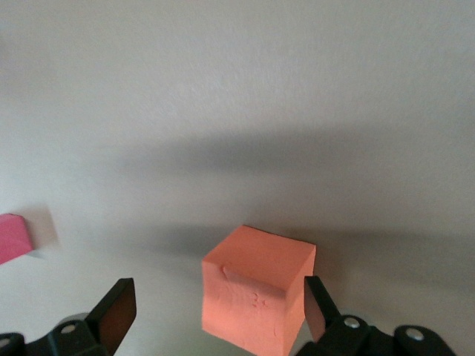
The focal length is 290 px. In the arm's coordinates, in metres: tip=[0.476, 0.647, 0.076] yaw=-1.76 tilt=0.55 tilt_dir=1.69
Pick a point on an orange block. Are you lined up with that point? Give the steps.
Orange block: pixel (256, 293)
Where the gripper would land: (225, 278)
Error right in the picture ~ 0.020 m
Error up in the picture ~ -0.002 m
Picture right, in the arm's axes = (cos(yaw), sin(yaw)) = (cos(-1.76), sin(-1.76)) = (-0.188, -0.982)
Picture up, in the arm's axes = (-sin(yaw), cos(yaw)) = (0.982, -0.188)
Move = error right * picture right + error up * picture up = 0.020 * (-0.188, -0.982) + (-0.002) * (0.982, -0.188) = (-0.006, -0.019) m
Goal = tip + move = (0.476, 0.647) + (-0.006, -0.019) = (0.470, 0.628) m
Length of the move = sqrt((-0.006)**2 + (-0.019)**2) = 0.01992 m
Lined up (within 0.02 m)? 0.01992 < 0.02, so yes
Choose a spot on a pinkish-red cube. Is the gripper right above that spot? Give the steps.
Pinkish-red cube: pixel (12, 237)
Where the gripper would land: (225, 278)
Error right in the picture ~ -0.322 m
Error up in the picture ~ -0.060 m (measured in the arm's xy plane; from this camera angle, the point appears above the landing spot)
Picture right, in the arm's axes = (cos(yaw), sin(yaw)) = (cos(-1.76), sin(-1.76)) = (-0.188, -0.982)
Picture up, in the arm's axes = (-sin(yaw), cos(yaw)) = (0.982, -0.188)
Move = error right * picture right + error up * picture up = -0.322 * (-0.188, -0.982) + (-0.060) * (0.982, -0.188) = (0.002, 0.327) m
Goal = tip + move = (0.476, 0.647) + (0.002, 0.327) = (0.478, 0.974) m
Length of the move = sqrt(0.002**2 + 0.327**2) = 0.327 m
Lined up (within 0.02 m)? 0.327 >= 0.02, so no
